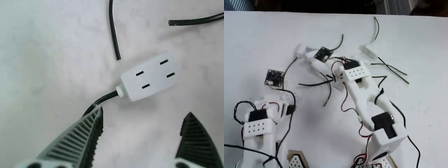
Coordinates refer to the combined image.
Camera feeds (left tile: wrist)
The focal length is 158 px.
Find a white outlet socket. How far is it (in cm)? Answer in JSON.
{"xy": [148, 80], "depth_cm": 12.9}
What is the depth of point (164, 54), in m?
0.128
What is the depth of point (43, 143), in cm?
16.2
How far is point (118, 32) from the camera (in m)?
0.154
